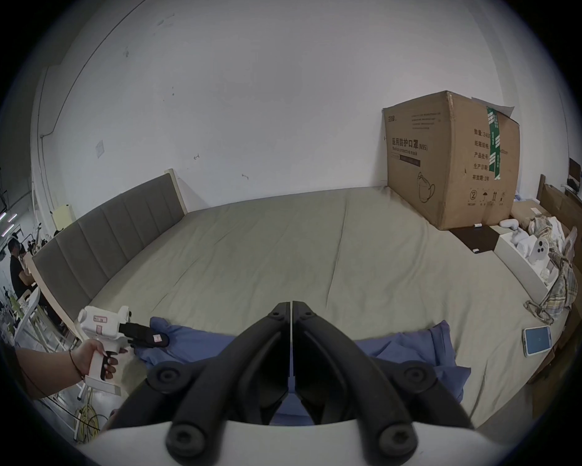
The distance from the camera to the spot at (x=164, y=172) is 1121 millimetres.
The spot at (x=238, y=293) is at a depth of 427 millimetres.
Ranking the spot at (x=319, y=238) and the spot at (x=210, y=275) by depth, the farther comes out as the spot at (x=319, y=238).
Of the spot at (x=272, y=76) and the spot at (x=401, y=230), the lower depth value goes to the spot at (x=401, y=230).
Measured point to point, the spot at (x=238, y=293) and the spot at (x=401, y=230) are 568 millimetres apart.
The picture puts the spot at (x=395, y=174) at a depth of 872 millimetres.
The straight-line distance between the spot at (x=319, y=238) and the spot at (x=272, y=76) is 989 millimetres.
